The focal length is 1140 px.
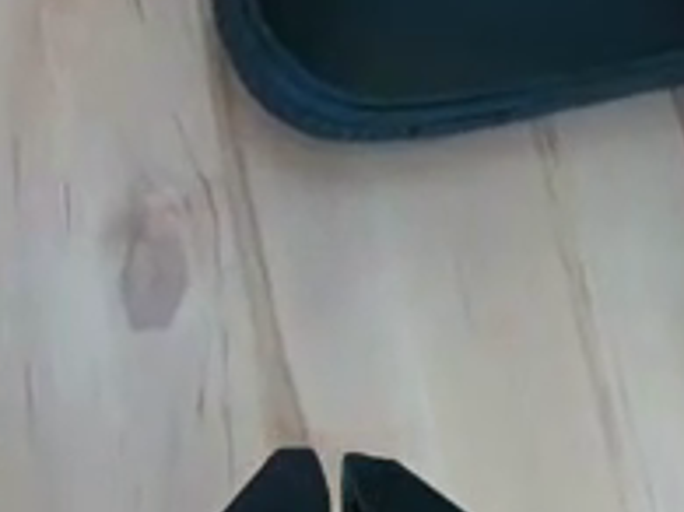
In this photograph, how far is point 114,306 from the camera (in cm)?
29.6

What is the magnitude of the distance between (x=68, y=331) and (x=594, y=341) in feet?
0.464

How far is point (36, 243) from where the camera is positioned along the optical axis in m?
0.298

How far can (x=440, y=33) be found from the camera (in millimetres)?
308

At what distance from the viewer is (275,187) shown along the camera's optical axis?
1.034 feet

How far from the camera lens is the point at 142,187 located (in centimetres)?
30.9

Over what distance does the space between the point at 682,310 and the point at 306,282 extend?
0.105 m

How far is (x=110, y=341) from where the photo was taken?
292 millimetres

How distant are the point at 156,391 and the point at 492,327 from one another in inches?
3.63

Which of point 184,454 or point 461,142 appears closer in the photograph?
point 184,454

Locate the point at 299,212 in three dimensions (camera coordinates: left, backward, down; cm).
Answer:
(1.2, -31.4, -1.2)

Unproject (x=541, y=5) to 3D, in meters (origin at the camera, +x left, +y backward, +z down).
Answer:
(-0.054, -0.319, -0.068)

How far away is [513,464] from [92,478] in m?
0.109

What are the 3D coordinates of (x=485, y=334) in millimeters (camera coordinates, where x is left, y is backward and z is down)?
(-38, -310, 22)

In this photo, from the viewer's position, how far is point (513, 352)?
0.310m

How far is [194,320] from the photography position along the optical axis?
29.8cm

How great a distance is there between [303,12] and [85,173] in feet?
0.238

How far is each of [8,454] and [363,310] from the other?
0.328 feet

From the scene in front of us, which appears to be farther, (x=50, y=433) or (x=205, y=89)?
(x=205, y=89)

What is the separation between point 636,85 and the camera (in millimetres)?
324
